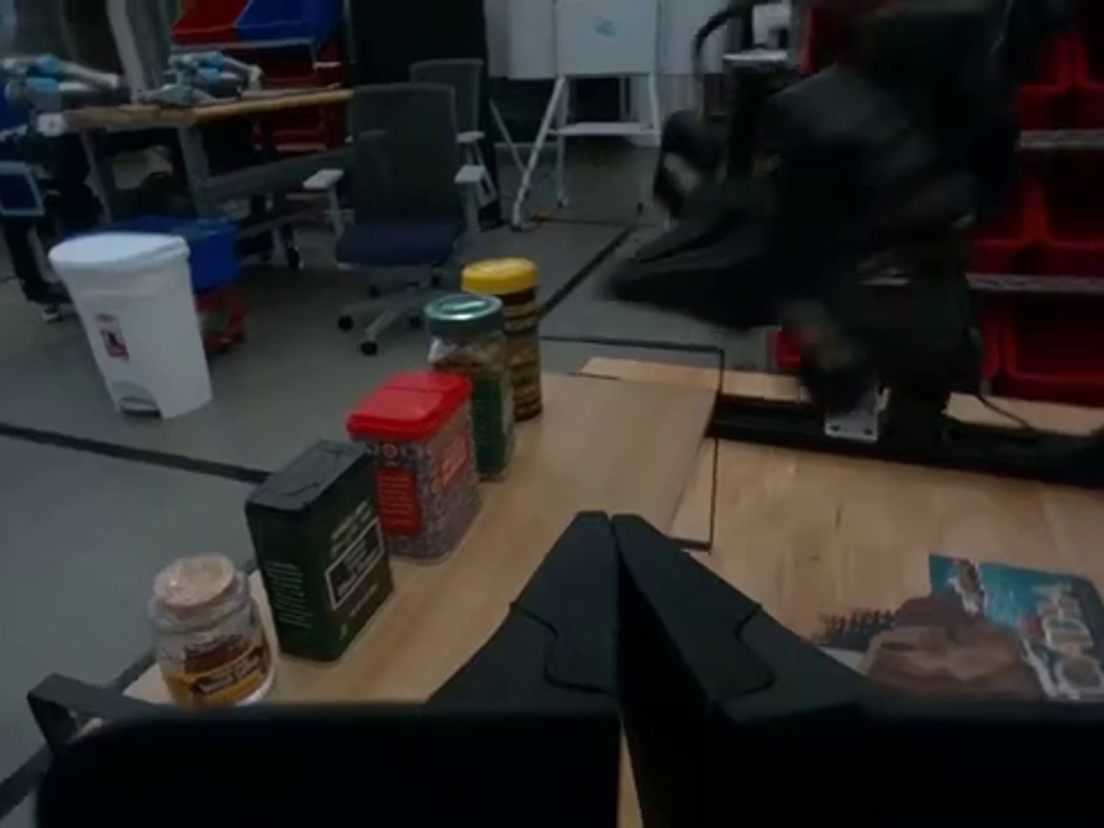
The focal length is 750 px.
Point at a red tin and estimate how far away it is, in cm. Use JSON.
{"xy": [419, 461], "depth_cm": 36.0}
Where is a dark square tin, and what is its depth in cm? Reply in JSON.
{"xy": [323, 548], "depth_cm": 30.2}
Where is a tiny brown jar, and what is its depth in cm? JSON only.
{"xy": [203, 631], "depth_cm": 28.1}
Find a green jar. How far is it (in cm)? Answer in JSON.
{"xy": [477, 371], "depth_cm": 42.0}
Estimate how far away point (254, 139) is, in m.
3.620
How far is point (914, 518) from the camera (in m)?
0.656
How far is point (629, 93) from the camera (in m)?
5.316
